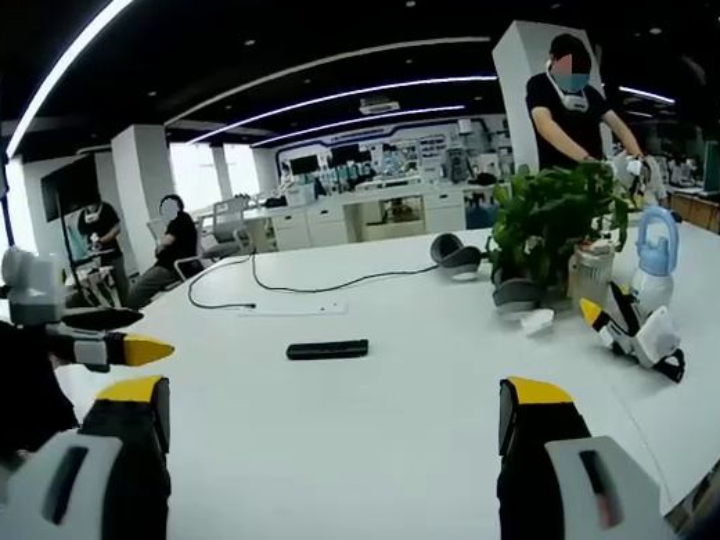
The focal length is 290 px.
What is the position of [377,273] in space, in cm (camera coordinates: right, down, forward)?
(5.2, 1.0, 87.3)

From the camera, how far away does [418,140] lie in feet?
14.356

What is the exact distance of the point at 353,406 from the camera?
0.383m

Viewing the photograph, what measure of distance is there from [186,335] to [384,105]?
446.6 centimetres

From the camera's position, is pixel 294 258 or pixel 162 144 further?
pixel 162 144

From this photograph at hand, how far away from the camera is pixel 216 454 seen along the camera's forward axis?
0.976ft

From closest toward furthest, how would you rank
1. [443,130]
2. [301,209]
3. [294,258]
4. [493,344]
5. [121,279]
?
[493,344] < [294,258] < [121,279] < [301,209] < [443,130]

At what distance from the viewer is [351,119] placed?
14.636ft

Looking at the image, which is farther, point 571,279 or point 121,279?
point 121,279

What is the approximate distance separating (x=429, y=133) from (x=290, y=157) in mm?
2476

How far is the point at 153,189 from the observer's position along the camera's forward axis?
2.993 meters

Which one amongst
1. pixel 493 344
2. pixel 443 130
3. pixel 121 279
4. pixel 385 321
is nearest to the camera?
pixel 493 344

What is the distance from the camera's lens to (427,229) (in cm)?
254.3

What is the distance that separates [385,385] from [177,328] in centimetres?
58.1

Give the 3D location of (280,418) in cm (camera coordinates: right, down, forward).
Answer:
(-10.9, 21.4, 36.8)

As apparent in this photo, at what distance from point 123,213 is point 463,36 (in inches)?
184.20

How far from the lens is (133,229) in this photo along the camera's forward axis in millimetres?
3035

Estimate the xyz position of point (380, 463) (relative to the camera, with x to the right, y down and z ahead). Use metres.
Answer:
(0.028, 0.224, 0.284)

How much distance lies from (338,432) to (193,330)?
1.681ft

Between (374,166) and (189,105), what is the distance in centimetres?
290.5

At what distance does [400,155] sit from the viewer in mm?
4375

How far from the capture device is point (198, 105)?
107.94 inches

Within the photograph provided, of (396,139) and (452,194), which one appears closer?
(452,194)
